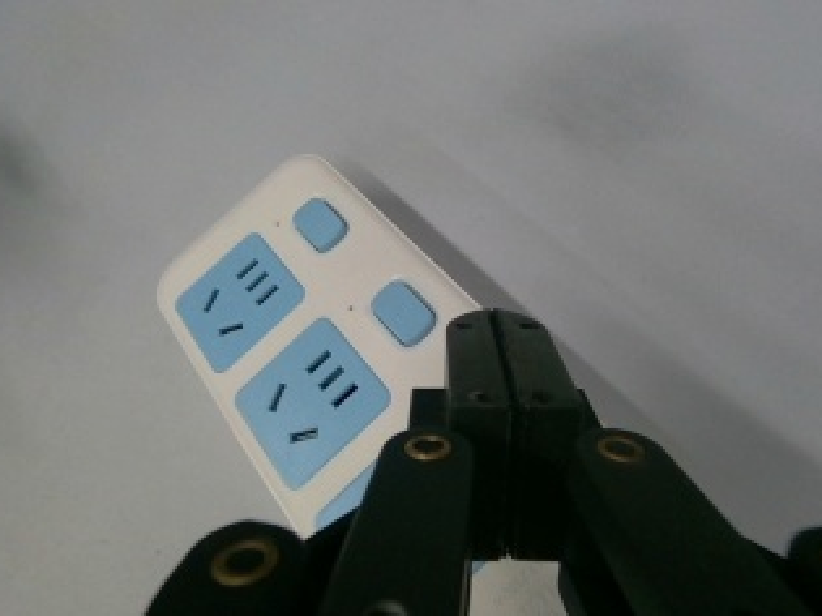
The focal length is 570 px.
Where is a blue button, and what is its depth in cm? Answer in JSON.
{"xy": [400, 306], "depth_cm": 14.9}
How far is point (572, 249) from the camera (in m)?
0.174
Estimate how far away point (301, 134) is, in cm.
23.2
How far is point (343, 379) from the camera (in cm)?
14.7
